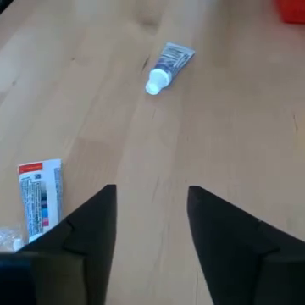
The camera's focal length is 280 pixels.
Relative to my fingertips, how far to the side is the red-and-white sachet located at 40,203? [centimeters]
left 7.9
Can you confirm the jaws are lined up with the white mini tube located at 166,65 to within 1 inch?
no
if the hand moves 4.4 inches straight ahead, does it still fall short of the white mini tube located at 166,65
yes
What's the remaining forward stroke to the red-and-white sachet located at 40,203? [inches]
3.5
